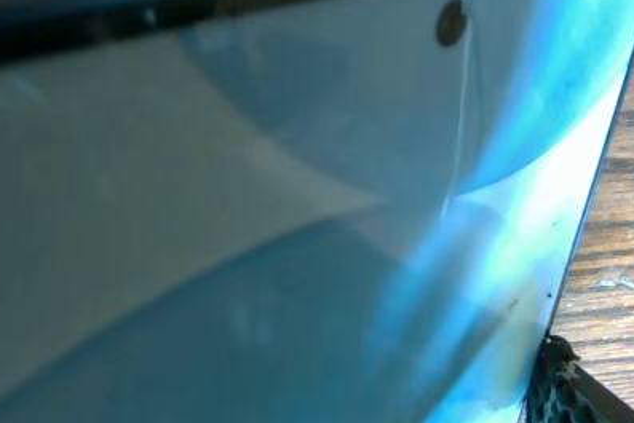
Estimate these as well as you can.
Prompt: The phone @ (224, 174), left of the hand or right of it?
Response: left

